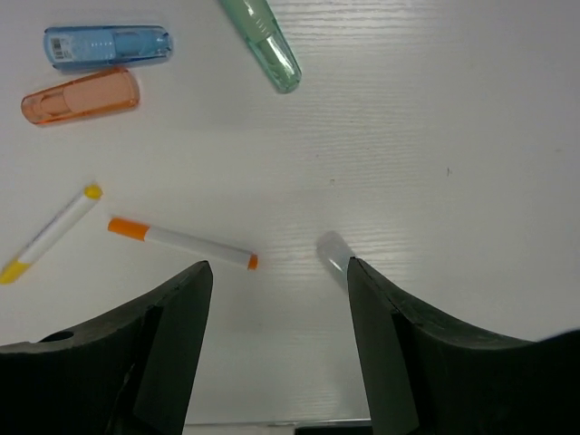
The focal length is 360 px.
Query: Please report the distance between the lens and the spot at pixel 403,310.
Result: Approximately 89 mm
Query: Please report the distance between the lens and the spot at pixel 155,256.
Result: Approximately 301 mm
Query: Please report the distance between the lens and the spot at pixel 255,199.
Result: Approximately 288 mm
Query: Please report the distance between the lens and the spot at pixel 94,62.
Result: Approximately 247 mm
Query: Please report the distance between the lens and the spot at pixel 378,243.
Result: Approximately 301 mm
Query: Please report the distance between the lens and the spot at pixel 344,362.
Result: Approximately 336 mm
